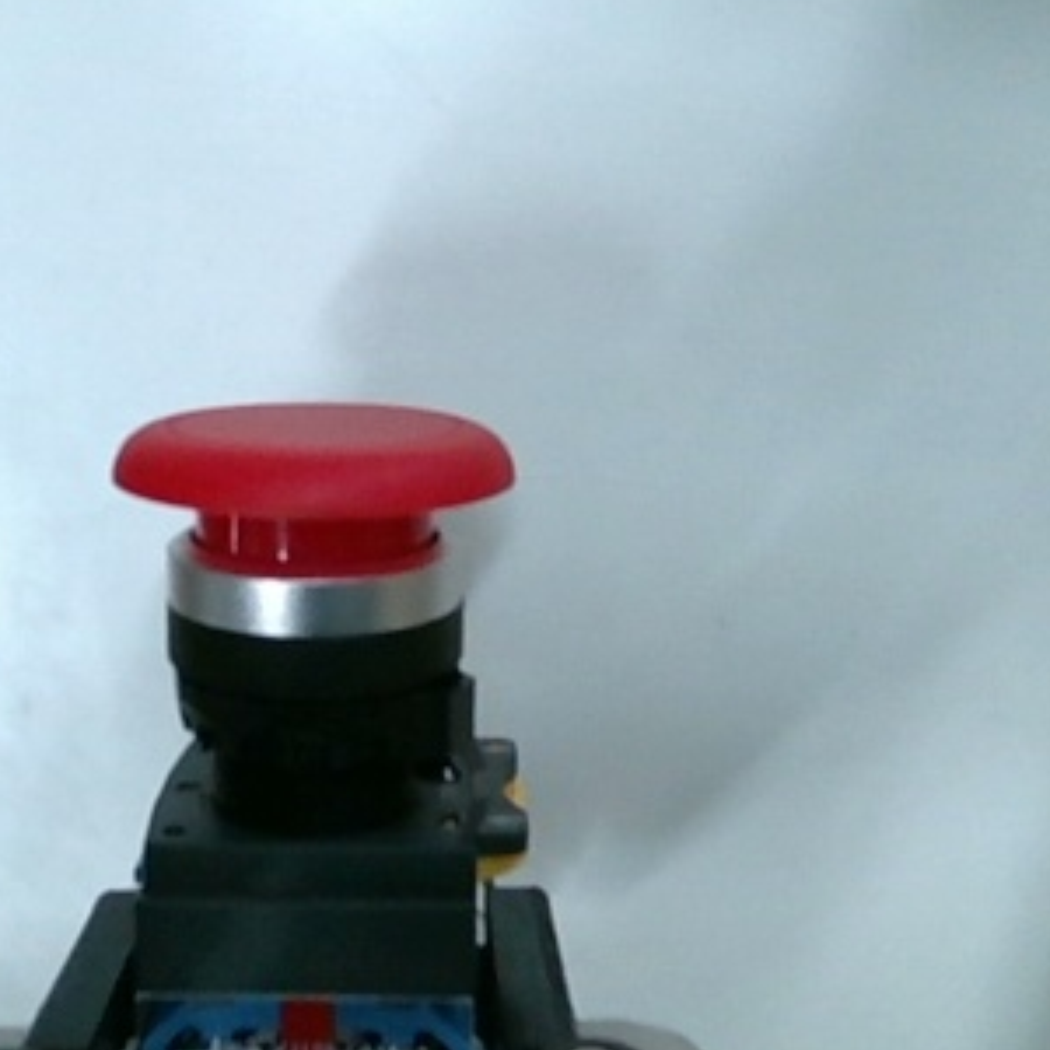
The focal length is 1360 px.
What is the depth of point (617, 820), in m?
0.268
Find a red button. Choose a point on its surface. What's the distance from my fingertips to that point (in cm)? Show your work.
Where the fingertips would meet: at (321, 960), depth ~ 16.4 cm
Red button: at (306, 488), depth ~ 12.8 cm
Forward = object depth - fingertip depth = 12.8 - 16.4 = -3.6 cm
Right of the fingertips ~ 0.1 cm
Down from the fingertips ~ -5.8 cm
Total distance = sqrt(forward**2 + right**2 + down**2) = sqrt((-3.6)**2 + 0.1**2 + (-5.8)**2) = 6.8 cm
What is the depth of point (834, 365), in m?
0.250
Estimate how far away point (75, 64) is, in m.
0.254
